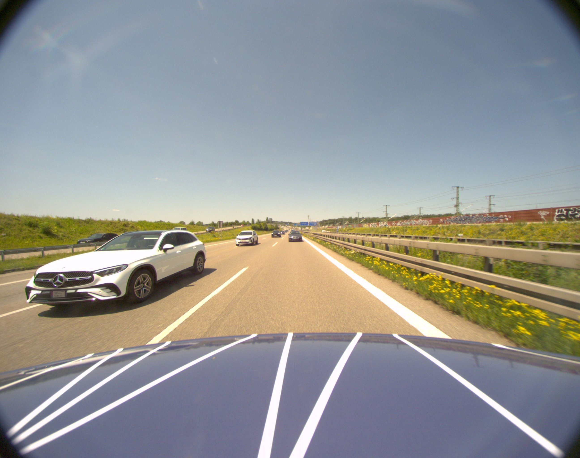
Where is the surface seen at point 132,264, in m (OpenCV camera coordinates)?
(-3.54, 0.73, 4.55)

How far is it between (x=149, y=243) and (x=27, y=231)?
3189cm

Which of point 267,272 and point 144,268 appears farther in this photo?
point 267,272

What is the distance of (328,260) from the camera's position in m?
10.8

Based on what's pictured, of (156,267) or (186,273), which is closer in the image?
(156,267)

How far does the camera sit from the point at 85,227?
105 feet

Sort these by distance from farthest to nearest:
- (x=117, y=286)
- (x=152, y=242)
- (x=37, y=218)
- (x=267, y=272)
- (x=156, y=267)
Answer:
(x=37, y=218) → (x=267, y=272) → (x=152, y=242) → (x=156, y=267) → (x=117, y=286)

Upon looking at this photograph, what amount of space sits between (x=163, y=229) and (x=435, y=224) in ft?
228

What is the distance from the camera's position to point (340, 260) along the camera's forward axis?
10749 millimetres

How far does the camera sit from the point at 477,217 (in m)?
41.6

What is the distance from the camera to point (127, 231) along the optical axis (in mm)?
39503

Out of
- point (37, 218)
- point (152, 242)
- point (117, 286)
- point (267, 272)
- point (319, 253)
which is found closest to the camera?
point (117, 286)

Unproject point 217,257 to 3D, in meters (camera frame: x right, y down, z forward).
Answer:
(-4.71, 1.71, 13.09)

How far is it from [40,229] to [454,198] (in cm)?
8443

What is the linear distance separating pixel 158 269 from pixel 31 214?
130 ft

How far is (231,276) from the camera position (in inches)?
299

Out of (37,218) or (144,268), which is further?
(37,218)

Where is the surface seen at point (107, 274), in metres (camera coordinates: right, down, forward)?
(-3.70, 0.88, 4.10)

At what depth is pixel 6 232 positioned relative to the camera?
21592 millimetres

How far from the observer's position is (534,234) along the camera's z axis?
28.1 m

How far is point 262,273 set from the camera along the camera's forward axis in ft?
25.6

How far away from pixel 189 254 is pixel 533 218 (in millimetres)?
48481

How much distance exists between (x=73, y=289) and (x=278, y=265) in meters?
6.69
